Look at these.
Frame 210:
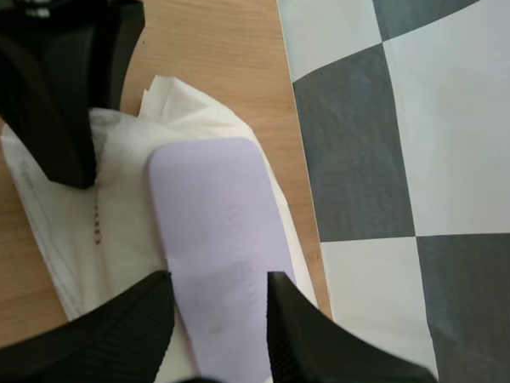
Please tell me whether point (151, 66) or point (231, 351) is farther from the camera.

point (151, 66)

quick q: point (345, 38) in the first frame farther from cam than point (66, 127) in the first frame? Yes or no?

yes

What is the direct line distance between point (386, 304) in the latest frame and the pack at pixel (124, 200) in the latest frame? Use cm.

23.4 cm

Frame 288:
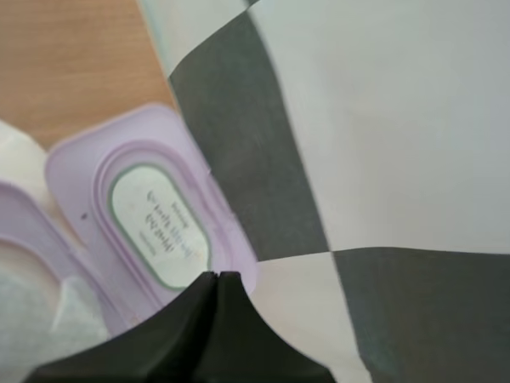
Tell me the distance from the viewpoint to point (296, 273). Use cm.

22.6 cm

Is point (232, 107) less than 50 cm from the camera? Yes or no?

yes

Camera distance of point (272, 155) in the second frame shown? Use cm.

21.6 cm

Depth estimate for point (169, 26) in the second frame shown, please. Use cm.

23.8 cm

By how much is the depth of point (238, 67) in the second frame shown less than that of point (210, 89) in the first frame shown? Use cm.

3.3 cm

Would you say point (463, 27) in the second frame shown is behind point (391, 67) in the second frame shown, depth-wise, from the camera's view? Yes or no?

no

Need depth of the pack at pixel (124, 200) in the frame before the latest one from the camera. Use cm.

13.2 cm

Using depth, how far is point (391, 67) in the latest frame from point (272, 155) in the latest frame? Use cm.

9.3 cm

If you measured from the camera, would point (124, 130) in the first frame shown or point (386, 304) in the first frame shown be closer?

point (124, 130) in the first frame shown

